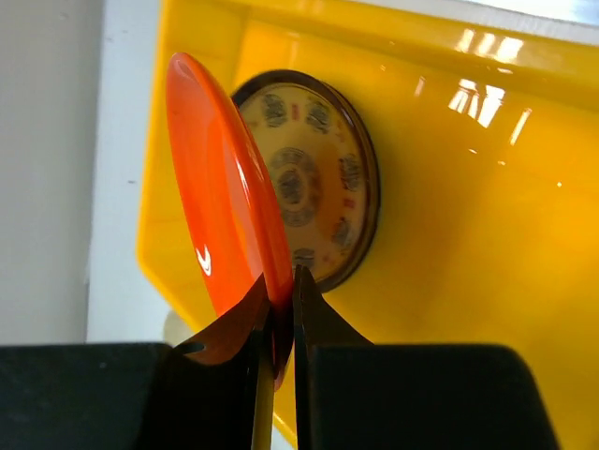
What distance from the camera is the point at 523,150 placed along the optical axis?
17.6 centimetres

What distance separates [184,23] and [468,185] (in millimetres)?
223

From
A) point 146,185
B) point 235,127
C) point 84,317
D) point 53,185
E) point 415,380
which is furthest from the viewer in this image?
point 84,317

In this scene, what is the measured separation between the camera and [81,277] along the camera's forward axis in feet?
2.20

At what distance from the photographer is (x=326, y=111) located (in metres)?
0.22

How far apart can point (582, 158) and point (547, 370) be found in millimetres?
103

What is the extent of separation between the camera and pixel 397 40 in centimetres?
15.5

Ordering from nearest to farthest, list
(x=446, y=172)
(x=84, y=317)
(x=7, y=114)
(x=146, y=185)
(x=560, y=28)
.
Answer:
(x=560, y=28), (x=446, y=172), (x=146, y=185), (x=7, y=114), (x=84, y=317)

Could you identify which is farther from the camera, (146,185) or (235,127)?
(146,185)

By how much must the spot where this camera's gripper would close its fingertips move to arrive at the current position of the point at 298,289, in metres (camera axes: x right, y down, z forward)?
(0.004, 0.000, -0.034)

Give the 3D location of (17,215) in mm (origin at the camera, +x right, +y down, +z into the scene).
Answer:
(-421, -19, 542)

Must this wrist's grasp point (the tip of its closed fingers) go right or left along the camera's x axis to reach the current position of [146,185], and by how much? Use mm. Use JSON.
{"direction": "left", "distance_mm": 126}

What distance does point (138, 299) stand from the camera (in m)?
0.51

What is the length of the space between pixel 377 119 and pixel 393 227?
0.07m

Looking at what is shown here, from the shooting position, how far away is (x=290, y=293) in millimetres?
113

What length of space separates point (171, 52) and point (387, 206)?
19.2 centimetres

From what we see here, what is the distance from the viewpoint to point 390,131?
221mm

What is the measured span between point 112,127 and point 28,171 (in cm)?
15.4

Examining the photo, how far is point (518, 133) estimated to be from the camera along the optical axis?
0.578ft

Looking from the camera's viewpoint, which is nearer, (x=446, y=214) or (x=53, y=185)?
(x=446, y=214)

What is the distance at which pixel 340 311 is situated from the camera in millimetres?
266

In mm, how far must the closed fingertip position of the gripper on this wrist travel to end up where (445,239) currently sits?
105

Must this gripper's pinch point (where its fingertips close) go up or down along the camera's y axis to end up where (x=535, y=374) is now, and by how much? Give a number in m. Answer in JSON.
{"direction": "down", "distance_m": 0.055}

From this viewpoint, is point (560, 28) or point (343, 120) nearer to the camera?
point (560, 28)

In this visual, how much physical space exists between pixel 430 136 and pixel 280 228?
0.432 feet

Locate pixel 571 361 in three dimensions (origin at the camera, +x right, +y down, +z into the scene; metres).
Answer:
(0.129, 0.064, 0.174)

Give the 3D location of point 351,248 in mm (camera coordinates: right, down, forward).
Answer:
(30, 13, 224)
